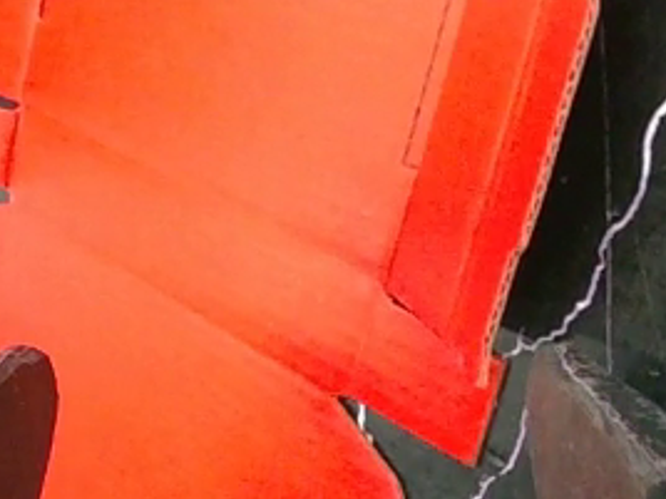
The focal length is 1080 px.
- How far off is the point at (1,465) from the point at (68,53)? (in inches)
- 5.9 inches
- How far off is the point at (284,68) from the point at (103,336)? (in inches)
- 3.2 inches
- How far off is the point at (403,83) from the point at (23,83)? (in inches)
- 4.7 inches
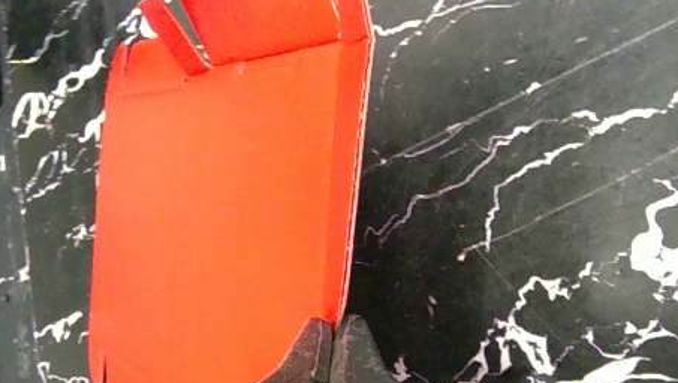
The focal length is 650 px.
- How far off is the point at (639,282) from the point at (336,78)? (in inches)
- 4.0 inches
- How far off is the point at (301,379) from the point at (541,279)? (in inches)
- 4.7 inches
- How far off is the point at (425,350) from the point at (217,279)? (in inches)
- 2.9 inches
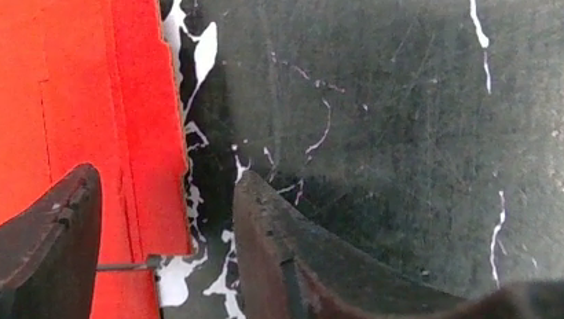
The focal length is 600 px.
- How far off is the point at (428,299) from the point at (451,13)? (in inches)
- 3.3 inches
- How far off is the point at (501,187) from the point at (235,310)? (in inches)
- 2.8 inches
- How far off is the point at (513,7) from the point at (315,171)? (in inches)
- 2.3 inches
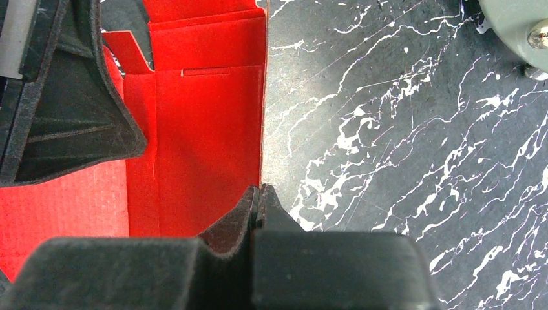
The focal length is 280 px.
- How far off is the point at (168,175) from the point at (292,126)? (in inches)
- 4.1 inches
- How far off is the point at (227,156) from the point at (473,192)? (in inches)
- 11.4 inches
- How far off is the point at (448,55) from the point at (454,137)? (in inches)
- 3.3 inches
